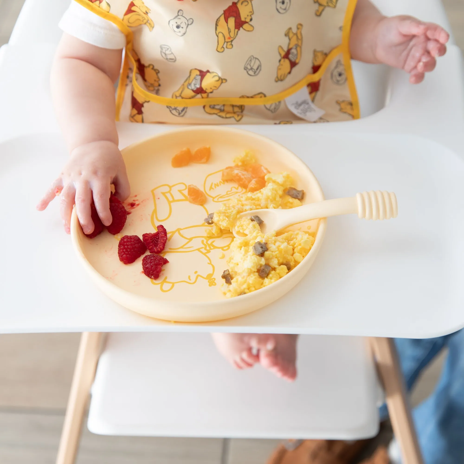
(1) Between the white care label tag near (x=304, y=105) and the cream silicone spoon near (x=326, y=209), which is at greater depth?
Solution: The white care label tag
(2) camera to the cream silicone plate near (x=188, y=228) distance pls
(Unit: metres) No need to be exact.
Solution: About 0.58 metres
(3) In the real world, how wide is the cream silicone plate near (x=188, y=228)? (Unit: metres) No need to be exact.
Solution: About 0.17 metres
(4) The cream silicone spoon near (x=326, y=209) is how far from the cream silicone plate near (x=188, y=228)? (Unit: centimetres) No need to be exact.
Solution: About 11 centimetres
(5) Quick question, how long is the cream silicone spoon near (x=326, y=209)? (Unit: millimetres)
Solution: About 119 millimetres
